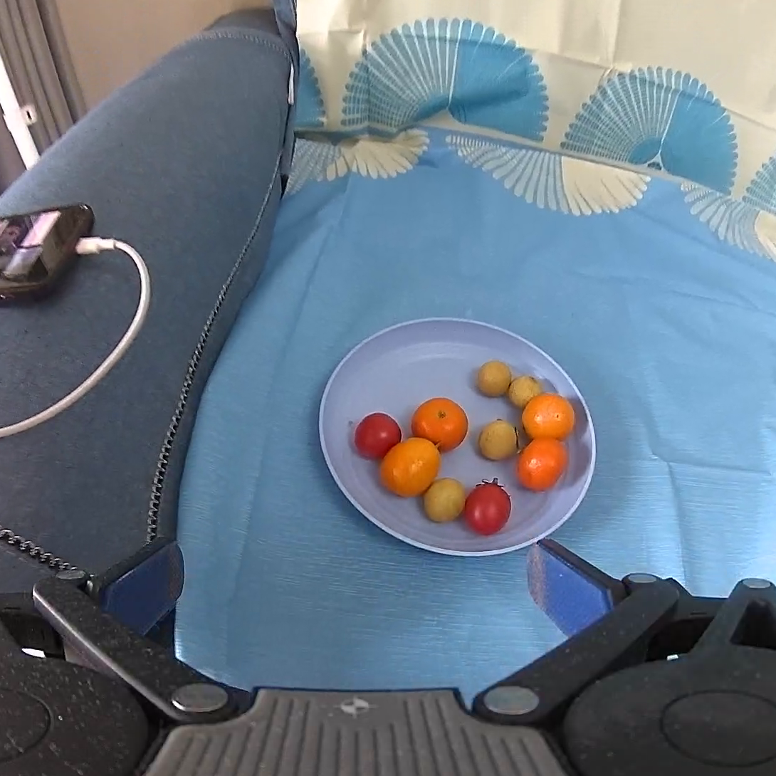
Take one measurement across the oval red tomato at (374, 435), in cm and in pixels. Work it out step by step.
Actual size ≈ 3.1 cm
Edges: (358, 451), (393, 419)
Size in the image = √((393 - 358)² + (451 - 419)²) = 47 px
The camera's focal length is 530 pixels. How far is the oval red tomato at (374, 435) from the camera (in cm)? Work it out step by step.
Distance = focal length · actual size / size in the image = 530 · 3.1 / 47 = 35.0 cm
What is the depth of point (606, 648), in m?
0.07
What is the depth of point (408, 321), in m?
0.43
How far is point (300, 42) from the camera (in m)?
0.52
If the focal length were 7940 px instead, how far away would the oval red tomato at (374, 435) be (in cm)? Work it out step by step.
Distance = focal length · actual size / size in the image = 7940 · 3.1 / 47 = 523.7 cm
